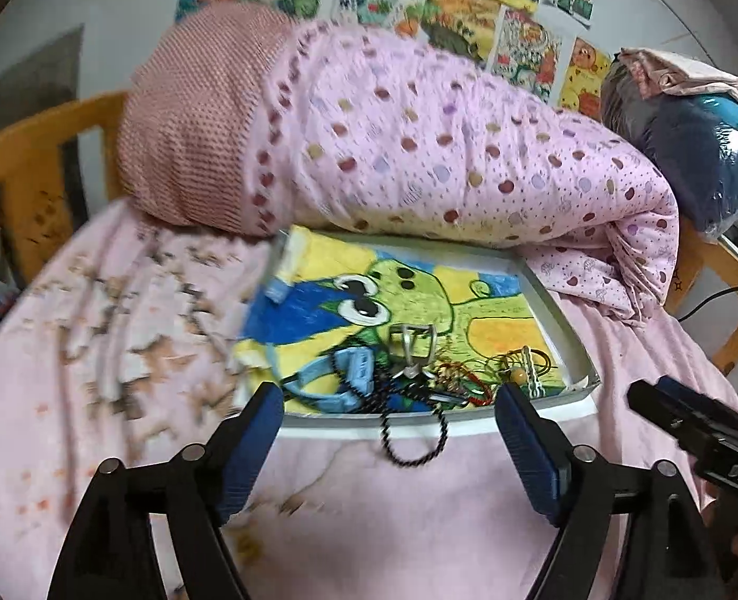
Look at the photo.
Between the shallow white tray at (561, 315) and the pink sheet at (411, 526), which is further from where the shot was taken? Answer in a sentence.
Of the pink sheet at (411, 526) and the shallow white tray at (561, 315), the one sitting further away is the shallow white tray.
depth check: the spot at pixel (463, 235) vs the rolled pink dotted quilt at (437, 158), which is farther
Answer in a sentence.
Of the spot at pixel (463, 235) and the rolled pink dotted quilt at (437, 158), the more remote from the camera is the spot at pixel (463, 235).
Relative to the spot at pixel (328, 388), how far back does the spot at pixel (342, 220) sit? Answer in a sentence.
The extra depth of the spot at pixel (342, 220) over the spot at pixel (328, 388) is 111 mm.
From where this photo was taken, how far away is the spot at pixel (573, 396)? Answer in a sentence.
The spot at pixel (573, 396) has a depth from the camera of 277 mm.
